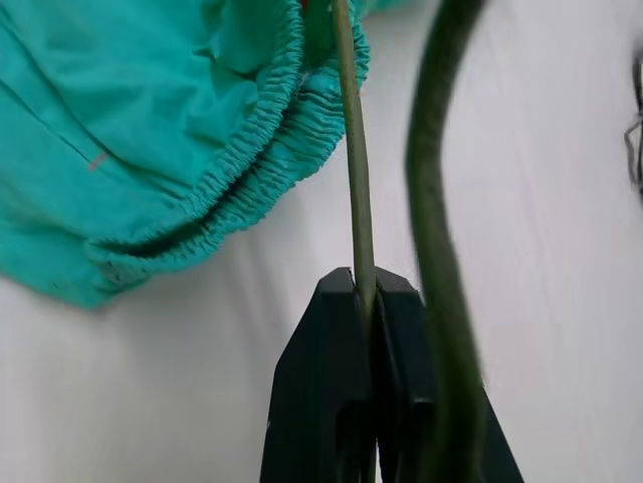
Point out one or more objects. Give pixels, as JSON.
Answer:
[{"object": "gathered waistband", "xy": [251, 171]}]

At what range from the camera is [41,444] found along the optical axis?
0.13 metres

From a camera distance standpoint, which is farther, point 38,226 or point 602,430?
point 602,430

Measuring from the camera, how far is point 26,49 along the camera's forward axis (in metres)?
0.13

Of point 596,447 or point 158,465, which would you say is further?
point 596,447

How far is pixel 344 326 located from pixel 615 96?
0.49m

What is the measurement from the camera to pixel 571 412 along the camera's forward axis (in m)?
0.30

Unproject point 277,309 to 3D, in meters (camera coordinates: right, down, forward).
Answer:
(-0.016, 0.029, 0.169)

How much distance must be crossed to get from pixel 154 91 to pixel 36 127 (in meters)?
0.04

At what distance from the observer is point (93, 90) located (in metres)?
0.13

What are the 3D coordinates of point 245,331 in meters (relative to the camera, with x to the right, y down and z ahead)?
(-0.029, 0.037, 0.162)

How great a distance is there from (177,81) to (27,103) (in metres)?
0.05

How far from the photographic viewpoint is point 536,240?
29.6 centimetres

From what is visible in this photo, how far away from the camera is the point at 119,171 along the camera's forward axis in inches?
5.32

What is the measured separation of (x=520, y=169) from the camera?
294 millimetres

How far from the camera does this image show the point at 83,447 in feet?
0.44

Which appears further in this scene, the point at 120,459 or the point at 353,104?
the point at 120,459
